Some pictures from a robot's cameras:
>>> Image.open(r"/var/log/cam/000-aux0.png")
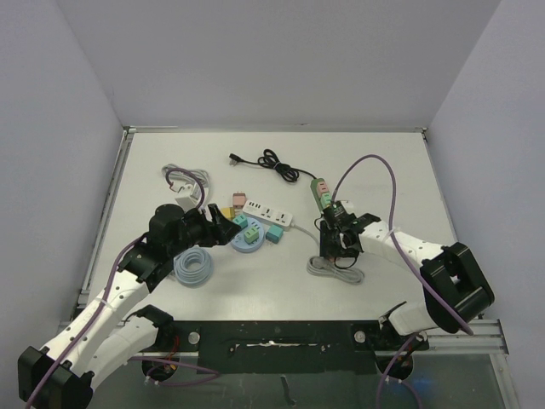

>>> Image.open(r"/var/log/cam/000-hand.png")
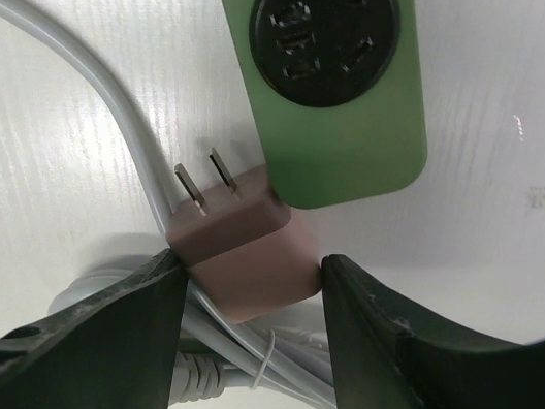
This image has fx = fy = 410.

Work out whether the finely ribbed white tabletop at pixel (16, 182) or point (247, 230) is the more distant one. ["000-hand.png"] I'd go with the finely ribbed white tabletop at pixel (16, 182).
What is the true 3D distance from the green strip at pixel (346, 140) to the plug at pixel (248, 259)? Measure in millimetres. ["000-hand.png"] Straight line: 49 mm.
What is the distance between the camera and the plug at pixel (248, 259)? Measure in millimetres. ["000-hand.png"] Maybe 133 mm.
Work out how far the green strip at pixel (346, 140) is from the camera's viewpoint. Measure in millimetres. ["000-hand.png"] Roughly 116 mm from the viewpoint.
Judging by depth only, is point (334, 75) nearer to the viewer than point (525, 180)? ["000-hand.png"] yes
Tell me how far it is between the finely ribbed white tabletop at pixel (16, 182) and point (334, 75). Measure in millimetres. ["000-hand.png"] That's roughly 126 mm.
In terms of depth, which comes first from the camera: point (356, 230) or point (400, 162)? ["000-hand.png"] Point (400, 162) sits closer.
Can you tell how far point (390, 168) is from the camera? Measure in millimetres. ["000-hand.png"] 120 mm from the camera.
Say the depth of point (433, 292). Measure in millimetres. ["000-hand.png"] Maybe 176 mm.
